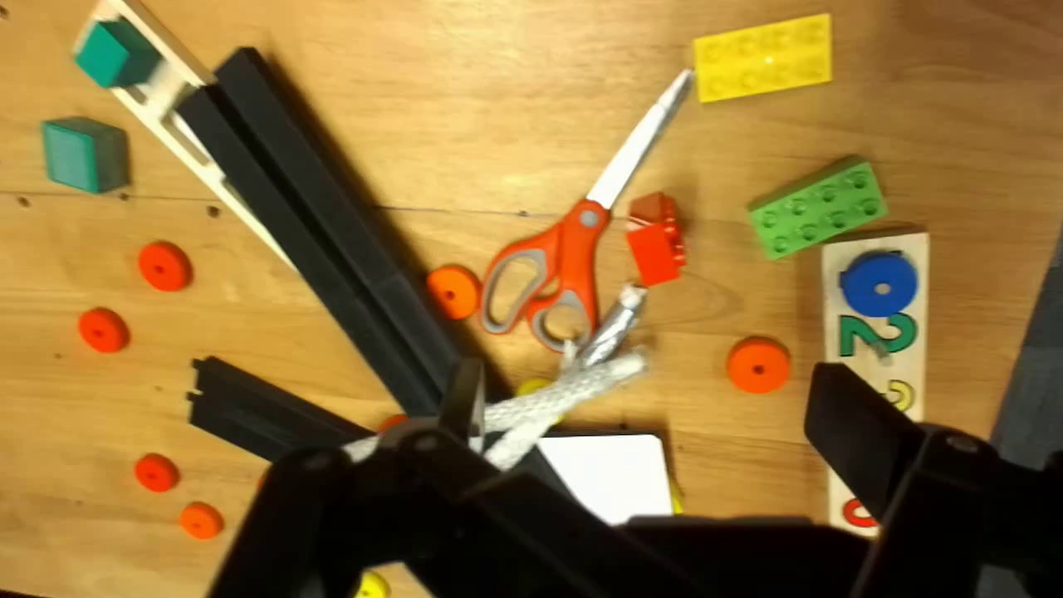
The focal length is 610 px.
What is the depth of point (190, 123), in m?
0.375
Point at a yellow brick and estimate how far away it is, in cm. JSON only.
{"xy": [761, 59], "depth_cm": 30.8}
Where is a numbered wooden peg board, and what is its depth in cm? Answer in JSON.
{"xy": [876, 267], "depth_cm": 33.9}
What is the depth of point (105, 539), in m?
0.617
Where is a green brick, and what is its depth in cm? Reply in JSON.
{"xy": [832, 202], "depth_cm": 32.8}
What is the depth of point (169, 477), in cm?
55.5
